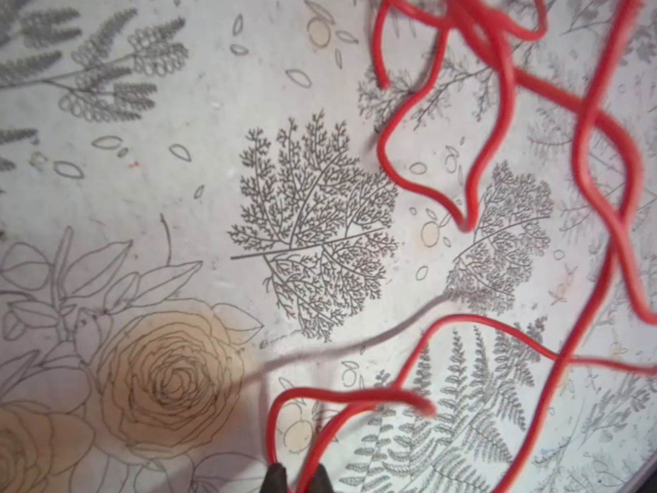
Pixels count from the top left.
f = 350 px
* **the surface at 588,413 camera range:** 20 cm
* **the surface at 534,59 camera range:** 15 cm
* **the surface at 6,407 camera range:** 7 cm
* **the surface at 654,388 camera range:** 25 cm
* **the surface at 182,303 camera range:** 9 cm
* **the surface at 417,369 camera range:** 13 cm
